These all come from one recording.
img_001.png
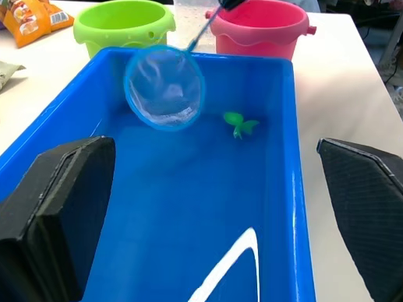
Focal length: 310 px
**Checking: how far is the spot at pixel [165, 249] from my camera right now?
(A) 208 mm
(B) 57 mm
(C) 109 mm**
(A)

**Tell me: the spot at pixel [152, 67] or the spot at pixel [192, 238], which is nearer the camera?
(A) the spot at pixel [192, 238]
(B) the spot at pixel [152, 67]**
(A)

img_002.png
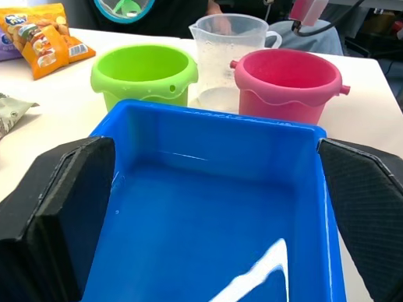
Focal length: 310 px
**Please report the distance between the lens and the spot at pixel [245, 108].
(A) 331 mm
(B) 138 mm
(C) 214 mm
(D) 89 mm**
(A)

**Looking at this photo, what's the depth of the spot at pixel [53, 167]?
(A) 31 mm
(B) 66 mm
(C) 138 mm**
(B)

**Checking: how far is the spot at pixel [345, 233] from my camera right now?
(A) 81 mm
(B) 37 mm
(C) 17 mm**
(A)

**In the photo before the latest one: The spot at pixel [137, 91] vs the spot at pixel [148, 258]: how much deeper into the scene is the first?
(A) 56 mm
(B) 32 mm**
(A)

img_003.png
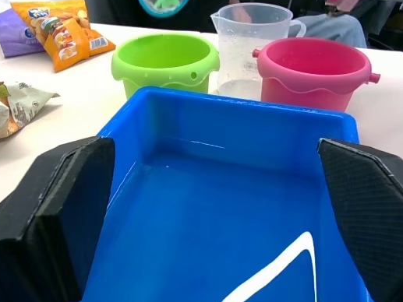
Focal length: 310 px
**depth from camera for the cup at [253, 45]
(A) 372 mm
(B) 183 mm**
(A)

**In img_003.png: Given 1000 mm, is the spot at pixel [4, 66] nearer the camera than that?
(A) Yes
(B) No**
(A)

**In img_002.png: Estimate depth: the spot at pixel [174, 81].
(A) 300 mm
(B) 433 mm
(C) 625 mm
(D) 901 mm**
(A)

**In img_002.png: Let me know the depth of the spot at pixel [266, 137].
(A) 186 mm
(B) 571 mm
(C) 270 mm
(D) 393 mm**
(C)

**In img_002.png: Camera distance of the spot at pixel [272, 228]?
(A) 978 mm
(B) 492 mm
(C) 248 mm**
(C)

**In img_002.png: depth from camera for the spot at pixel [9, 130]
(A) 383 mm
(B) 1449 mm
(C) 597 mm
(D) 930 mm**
(A)

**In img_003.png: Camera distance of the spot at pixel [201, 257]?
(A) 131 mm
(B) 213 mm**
(B)

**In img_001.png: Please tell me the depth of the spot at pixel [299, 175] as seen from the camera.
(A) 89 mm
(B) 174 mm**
(B)

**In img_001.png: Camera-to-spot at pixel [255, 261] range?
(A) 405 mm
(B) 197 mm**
(B)

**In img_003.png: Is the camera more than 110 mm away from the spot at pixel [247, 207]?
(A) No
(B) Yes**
(B)

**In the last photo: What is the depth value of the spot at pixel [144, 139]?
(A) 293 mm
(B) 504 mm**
(A)

